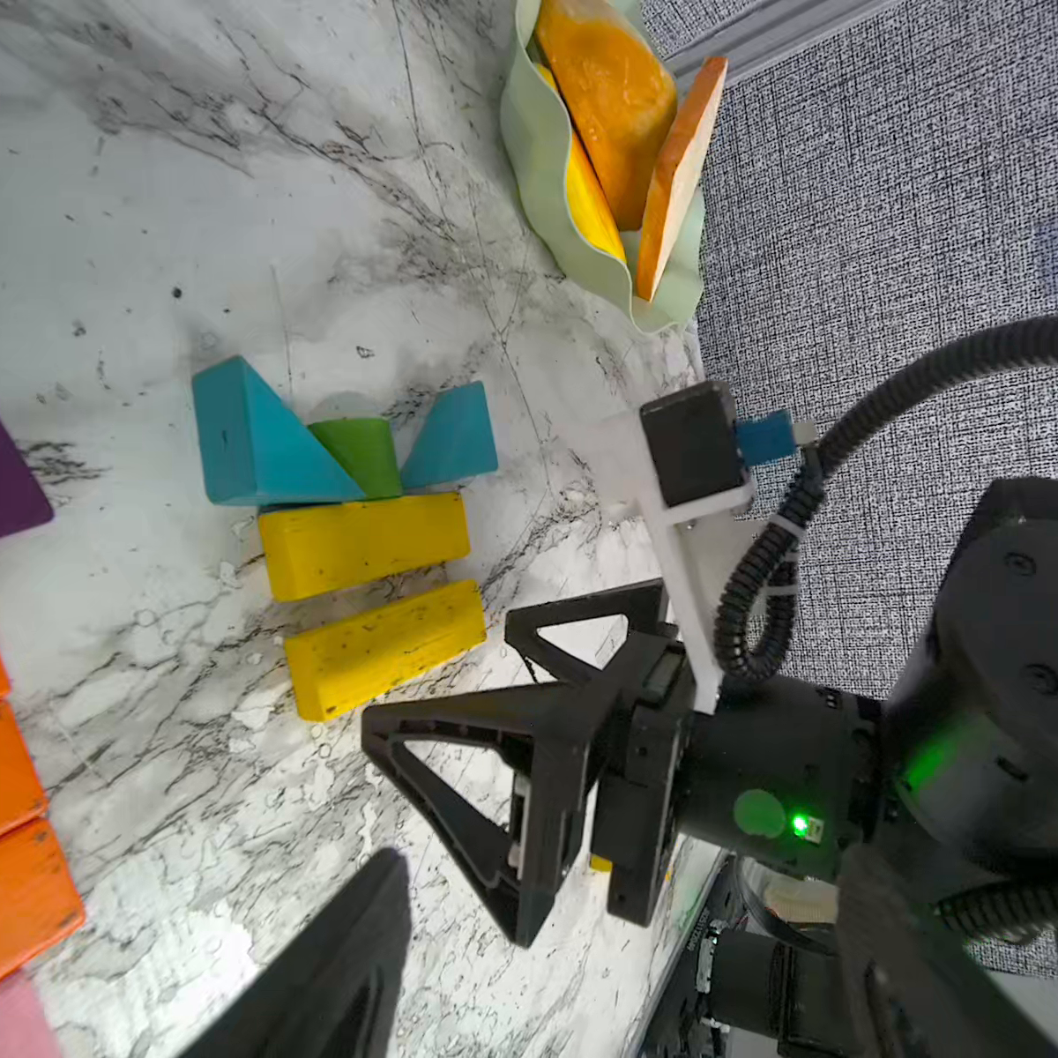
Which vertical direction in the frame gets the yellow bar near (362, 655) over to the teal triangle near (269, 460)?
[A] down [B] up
B
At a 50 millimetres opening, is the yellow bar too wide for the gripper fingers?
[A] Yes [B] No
B
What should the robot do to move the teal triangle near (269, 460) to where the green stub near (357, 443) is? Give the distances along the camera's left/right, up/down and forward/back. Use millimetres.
9 millimetres right; 12 millimetres up; 43 millimetres forward
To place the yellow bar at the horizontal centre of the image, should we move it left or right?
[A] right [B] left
A
